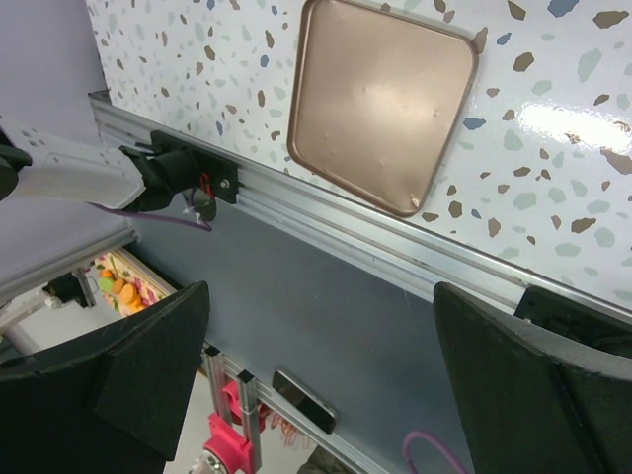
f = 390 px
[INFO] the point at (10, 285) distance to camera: 0.74m
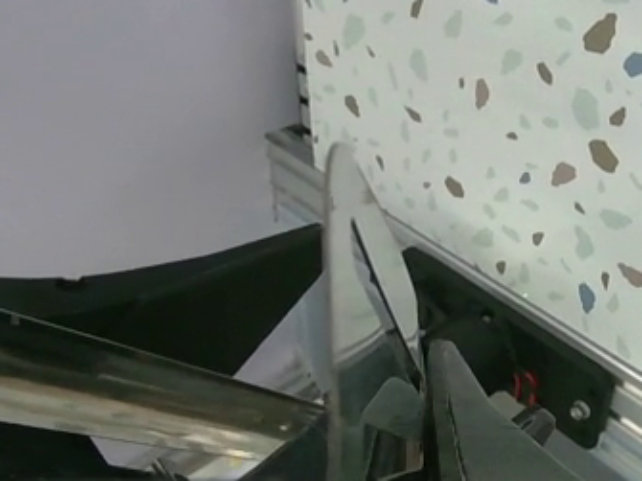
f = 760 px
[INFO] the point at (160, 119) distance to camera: 0.64m
